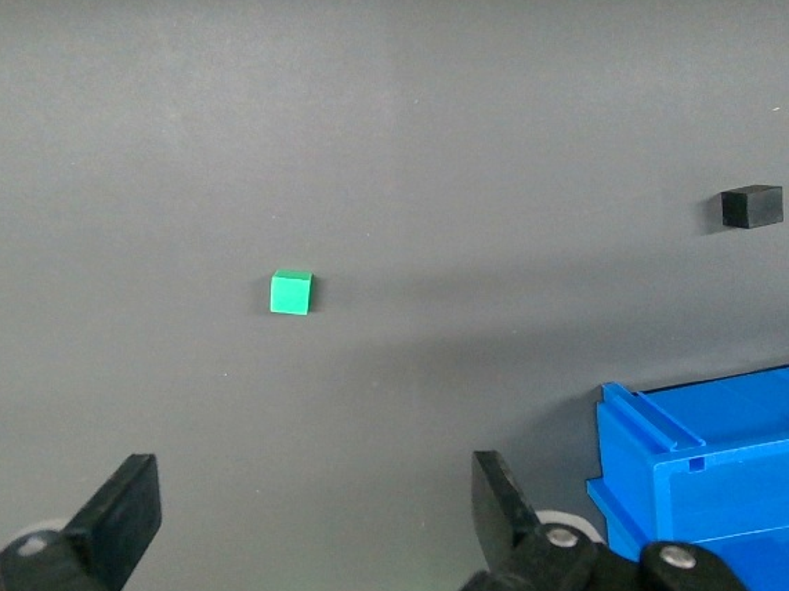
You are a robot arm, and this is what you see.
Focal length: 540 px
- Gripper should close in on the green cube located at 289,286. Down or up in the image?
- Up.
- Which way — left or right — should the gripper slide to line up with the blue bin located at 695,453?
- Right.
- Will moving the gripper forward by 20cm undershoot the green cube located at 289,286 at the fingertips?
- Yes.
